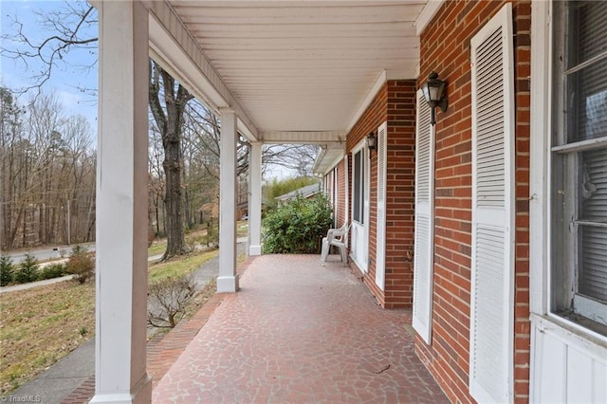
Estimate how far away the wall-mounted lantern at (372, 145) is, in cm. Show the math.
Opposite edges: (370, 131), (375, 154)
True size ≈ 34.5 cm
Size in pixels = √((375 - 370)² + (154 - 131)²) = 24 px
Focal length ≈ 310 px
Distance = focal length × true size / size in pixels = 310 × 34.5 / 24 = 445.6 cm
